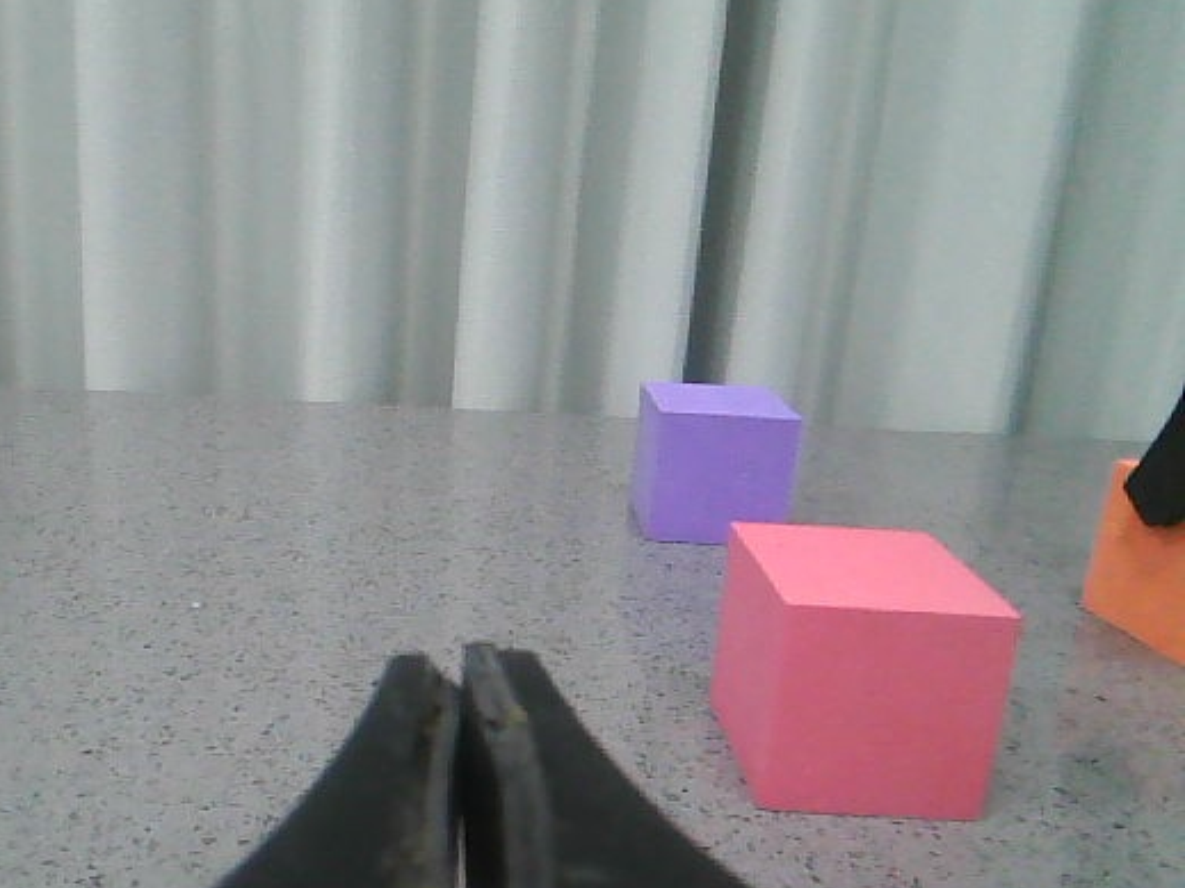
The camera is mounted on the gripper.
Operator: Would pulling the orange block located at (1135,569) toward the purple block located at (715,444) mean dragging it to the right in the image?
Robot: No.
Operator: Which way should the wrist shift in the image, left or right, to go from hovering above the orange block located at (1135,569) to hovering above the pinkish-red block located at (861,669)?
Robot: Left.
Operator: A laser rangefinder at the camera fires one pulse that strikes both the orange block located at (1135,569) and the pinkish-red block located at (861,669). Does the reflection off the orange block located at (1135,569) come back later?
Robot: Yes.
